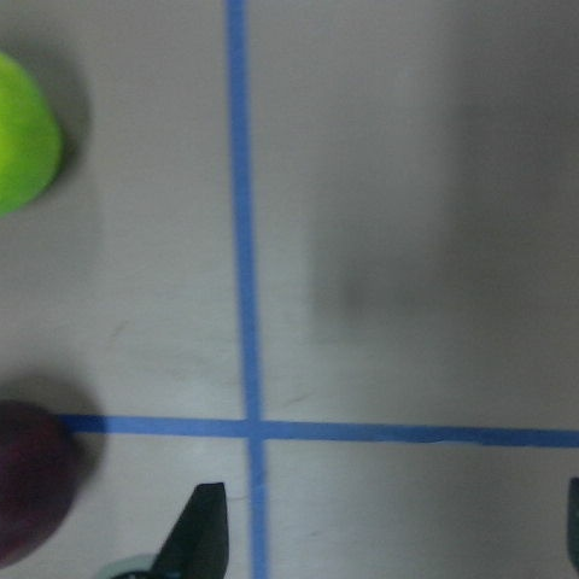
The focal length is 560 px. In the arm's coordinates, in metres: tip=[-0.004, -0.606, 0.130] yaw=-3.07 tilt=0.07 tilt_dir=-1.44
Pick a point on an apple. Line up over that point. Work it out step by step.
Apple: pixel (11, 132)
Where the gripper would land: (377, 390)
Gap right in the image ≈ -0.161 m
Gap up in the image ≈ 0.129 m
Image right, in the arm's axes = (cos(yaw), sin(yaw)) = (cos(-3.07), sin(-3.07)) = (-0.997, -0.072)
Image up, in the arm's axes = (-sin(yaw), cos(yaw)) = (0.072, -0.997)
Move = gap right * image right + gap up * image up = -0.161 * (-0.997, -0.072) + 0.129 * (0.072, -0.997) = (0.170, -0.117) m
New position = tip + move = (-0.004, -0.606) + (0.170, -0.117) = (0.166, -0.723) m
Distance to move = sqrt(0.170^2 + (-0.117)^2) = 0.206 m
Already lined up (within 0.02 m)? 0.206 >= 0.02, so no
